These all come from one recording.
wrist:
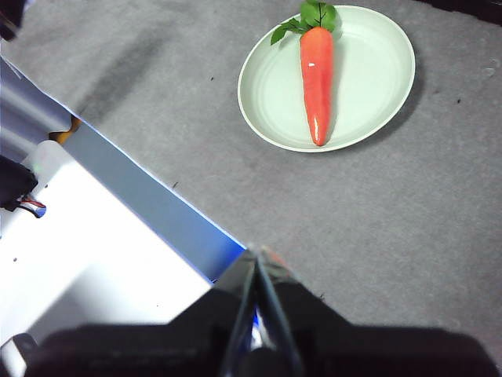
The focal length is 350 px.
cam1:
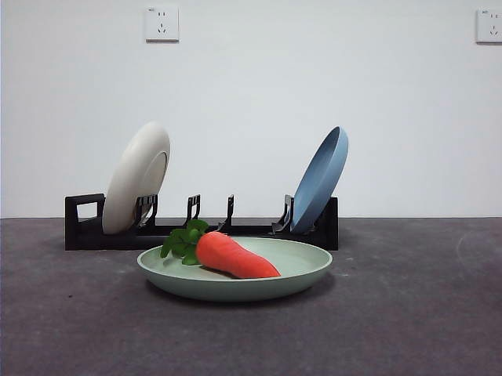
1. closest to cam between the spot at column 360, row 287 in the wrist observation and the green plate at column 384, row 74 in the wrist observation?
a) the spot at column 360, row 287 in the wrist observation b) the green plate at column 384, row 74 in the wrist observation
a
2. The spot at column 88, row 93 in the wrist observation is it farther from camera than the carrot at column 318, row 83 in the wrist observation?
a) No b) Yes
b
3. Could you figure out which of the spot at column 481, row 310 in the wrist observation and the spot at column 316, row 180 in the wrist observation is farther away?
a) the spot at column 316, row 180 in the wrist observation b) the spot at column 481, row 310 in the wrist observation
a
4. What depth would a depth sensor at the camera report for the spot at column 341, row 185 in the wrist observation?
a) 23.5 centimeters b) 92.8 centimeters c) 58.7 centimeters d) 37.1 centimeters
d
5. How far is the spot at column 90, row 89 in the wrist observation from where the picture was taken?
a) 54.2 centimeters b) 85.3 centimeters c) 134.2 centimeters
a
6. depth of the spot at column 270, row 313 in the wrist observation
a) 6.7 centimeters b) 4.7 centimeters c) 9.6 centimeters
c
